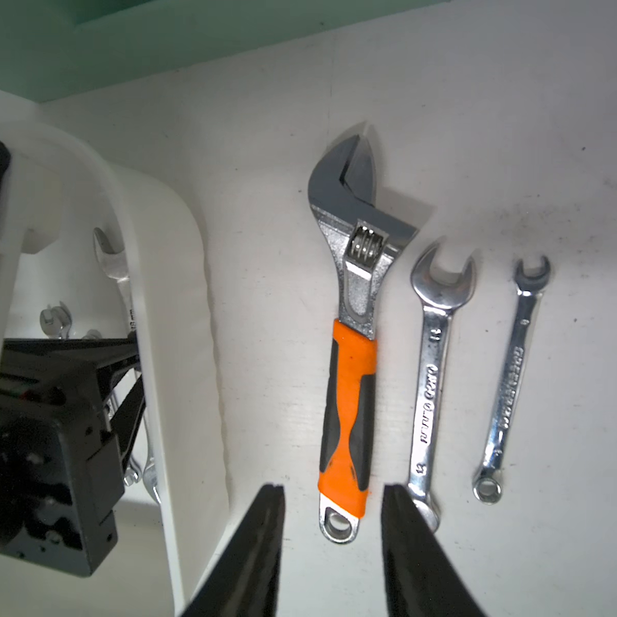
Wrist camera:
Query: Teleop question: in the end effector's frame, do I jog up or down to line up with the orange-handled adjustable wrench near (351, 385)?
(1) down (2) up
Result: 1
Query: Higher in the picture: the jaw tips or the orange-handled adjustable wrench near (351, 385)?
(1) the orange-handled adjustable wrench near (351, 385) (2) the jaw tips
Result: 1
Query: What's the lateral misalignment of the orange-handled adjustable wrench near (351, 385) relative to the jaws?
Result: Right: 13 mm
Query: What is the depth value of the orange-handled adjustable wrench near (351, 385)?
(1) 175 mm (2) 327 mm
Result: 1
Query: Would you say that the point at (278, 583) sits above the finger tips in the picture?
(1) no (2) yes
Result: 1
